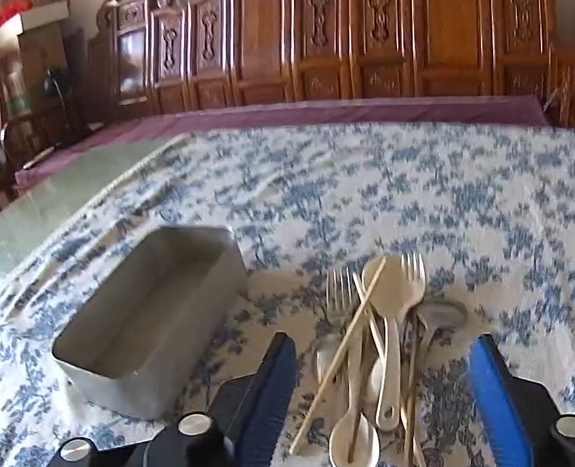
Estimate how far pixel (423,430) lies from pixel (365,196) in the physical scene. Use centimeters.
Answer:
Approximately 35.5 centimeters.
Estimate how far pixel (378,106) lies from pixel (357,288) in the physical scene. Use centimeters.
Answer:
Approximately 102.3 centimeters.
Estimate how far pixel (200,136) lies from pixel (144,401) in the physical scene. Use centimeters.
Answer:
Approximately 73.7 centimeters.
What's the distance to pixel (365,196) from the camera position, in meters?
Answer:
Maybe 0.558 meters.
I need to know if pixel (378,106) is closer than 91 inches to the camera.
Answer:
Yes
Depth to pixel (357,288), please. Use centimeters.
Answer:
The depth is 39.5 centimeters.
